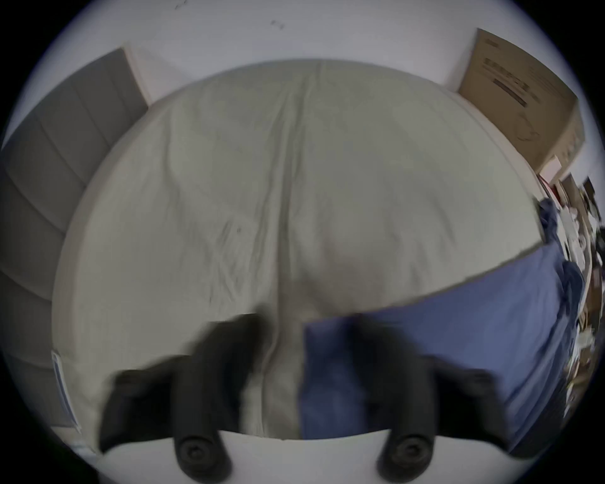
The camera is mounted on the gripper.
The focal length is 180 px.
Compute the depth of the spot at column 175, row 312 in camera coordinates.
About 100 millimetres from the camera.
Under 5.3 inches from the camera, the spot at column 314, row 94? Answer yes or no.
no
